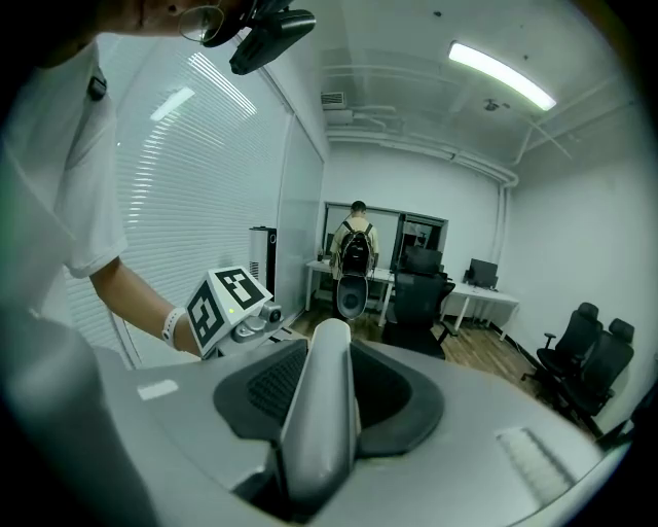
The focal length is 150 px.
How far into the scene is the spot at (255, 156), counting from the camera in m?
Maybe 0.94 metres.

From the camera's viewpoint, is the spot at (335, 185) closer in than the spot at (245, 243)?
no

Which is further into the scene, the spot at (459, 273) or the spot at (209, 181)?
The spot at (459, 273) is the farther one.

